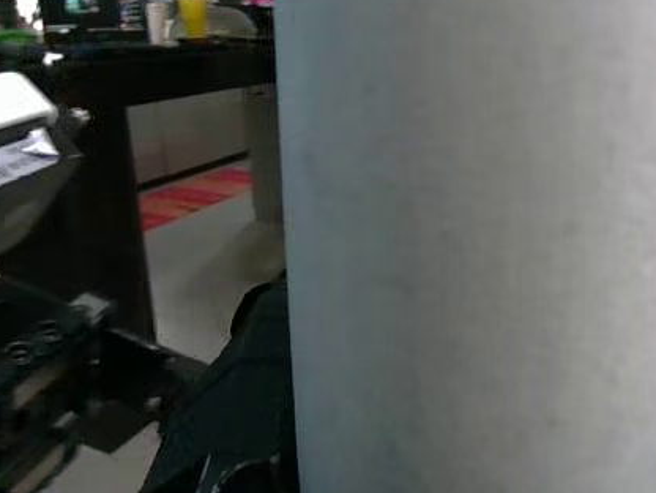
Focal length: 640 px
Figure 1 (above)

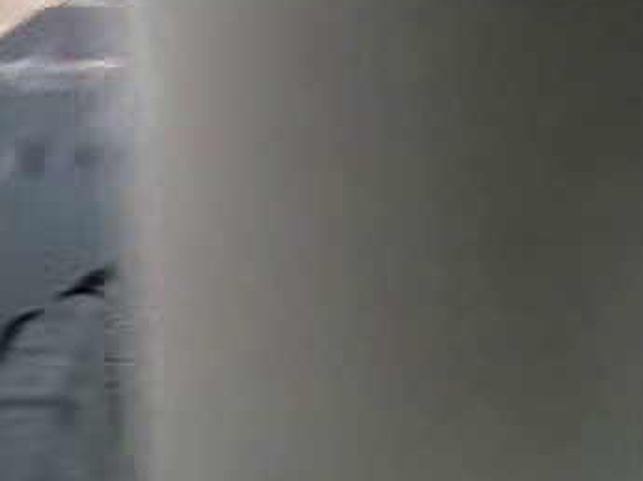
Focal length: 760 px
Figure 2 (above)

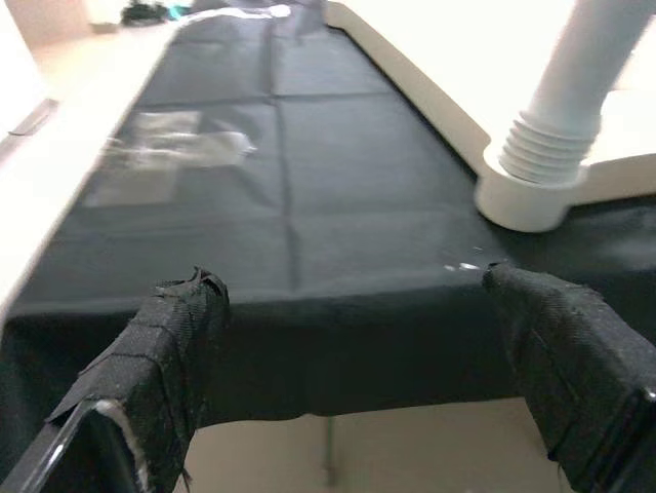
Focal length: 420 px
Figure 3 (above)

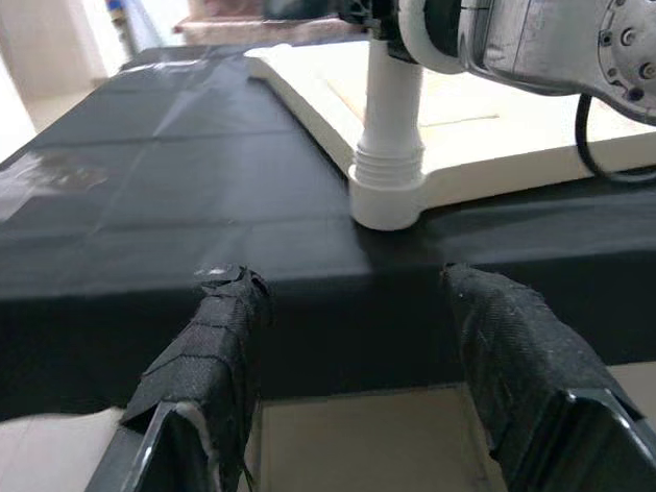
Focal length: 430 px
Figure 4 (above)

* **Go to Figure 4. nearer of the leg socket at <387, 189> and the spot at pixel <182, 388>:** The spot at pixel <182, 388>.
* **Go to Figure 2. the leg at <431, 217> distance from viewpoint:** 0.053 meters.
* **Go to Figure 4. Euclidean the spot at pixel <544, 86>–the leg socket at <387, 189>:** 0.104 meters.
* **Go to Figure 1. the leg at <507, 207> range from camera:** 0.048 meters.
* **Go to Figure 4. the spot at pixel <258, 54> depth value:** 0.596 meters.
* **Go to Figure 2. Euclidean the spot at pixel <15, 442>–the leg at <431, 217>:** 0.042 meters.
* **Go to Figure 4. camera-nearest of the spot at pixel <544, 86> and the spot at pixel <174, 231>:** The spot at pixel <544, 86>.
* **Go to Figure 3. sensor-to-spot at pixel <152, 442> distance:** 0.065 meters.
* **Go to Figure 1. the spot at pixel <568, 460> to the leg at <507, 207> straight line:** 0.022 meters.
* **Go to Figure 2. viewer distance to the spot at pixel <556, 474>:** 0.062 meters.
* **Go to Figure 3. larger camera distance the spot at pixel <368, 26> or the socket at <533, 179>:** The spot at pixel <368, 26>.
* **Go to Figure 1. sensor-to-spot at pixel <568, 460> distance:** 0.052 meters.
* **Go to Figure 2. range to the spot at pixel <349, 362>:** 0.057 meters.
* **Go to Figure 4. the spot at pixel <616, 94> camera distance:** 0.148 meters.
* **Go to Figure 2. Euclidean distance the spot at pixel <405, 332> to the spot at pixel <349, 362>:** 0.005 meters.
